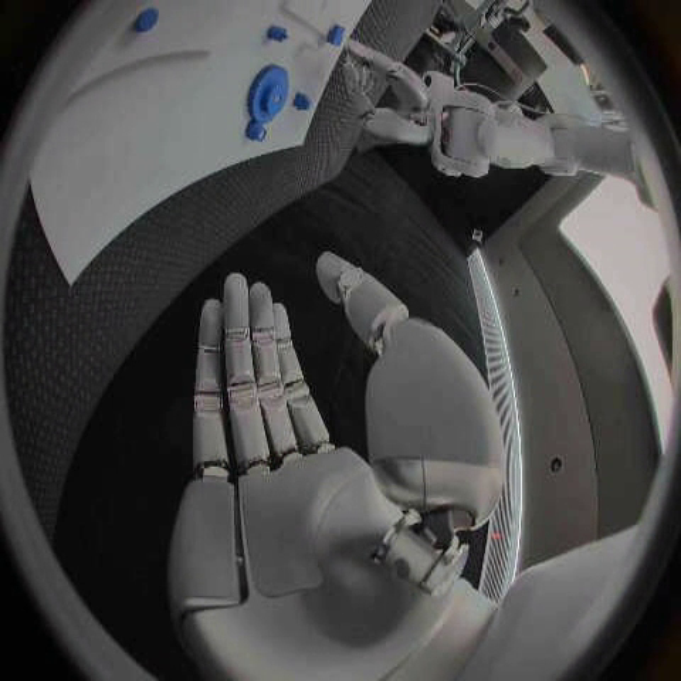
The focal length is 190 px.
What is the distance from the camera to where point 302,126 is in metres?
0.255

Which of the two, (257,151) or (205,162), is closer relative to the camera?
(205,162)

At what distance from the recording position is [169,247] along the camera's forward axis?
0.166 m

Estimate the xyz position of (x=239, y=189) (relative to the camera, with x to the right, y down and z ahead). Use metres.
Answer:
(-0.143, -0.181, 0.231)

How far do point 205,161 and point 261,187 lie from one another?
0.156 meters

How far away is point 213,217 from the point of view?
0.216 meters

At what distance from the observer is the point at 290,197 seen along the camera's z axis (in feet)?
1.360

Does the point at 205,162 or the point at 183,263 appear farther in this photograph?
the point at 183,263

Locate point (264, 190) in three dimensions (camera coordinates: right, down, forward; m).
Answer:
(-0.129, -0.221, 0.297)

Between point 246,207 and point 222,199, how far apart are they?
0.074 meters

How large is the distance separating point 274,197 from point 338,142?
26.4cm

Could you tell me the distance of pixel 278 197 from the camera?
1.197ft

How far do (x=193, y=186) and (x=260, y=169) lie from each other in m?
0.130

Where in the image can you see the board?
(128, 128)

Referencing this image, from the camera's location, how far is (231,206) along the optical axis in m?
0.241

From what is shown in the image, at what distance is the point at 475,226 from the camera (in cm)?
216.7

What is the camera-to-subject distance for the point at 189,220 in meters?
0.175
